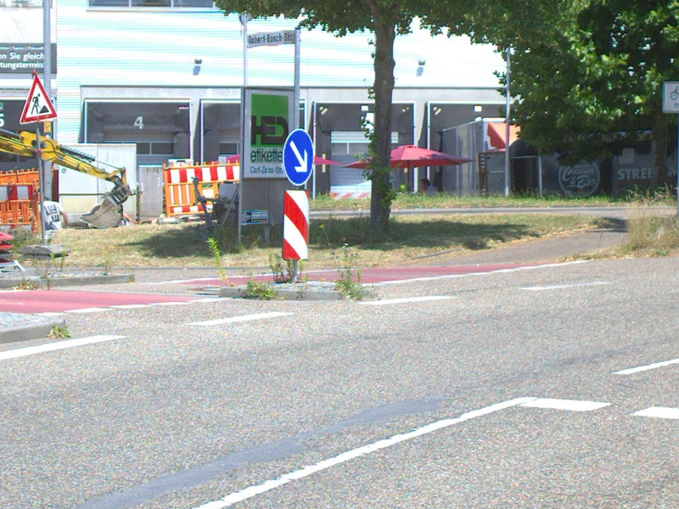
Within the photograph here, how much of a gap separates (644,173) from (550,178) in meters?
2.18

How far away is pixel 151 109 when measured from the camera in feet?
227

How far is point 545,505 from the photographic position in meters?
9.80

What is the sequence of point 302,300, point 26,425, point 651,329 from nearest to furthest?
1. point 26,425
2. point 651,329
3. point 302,300

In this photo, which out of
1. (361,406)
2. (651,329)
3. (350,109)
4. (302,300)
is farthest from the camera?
(350,109)

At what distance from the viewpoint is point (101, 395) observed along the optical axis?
1360 centimetres

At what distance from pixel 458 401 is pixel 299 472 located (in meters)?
3.30

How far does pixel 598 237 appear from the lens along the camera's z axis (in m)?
34.1

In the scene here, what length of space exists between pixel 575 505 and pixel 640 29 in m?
34.6

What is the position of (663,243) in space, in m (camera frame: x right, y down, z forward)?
(4.63, -0.16, 30.26)

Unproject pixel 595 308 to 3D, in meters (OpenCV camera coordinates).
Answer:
(2.54, 0.53, 21.06)

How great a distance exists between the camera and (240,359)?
51.8ft

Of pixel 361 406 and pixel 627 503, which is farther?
pixel 361 406

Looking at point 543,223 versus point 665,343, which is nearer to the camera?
point 665,343

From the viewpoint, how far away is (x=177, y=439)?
11.6 meters

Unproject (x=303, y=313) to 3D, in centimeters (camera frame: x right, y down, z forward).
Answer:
(-34, 55, 1973)

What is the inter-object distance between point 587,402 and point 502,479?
11.1ft

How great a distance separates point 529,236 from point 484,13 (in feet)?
15.1

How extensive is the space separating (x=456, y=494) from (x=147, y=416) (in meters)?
3.05

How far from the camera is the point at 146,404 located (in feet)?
43.5

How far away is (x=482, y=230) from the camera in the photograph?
34.8 meters

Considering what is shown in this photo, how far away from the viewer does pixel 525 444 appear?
464 inches

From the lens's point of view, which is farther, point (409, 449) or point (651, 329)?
point (651, 329)
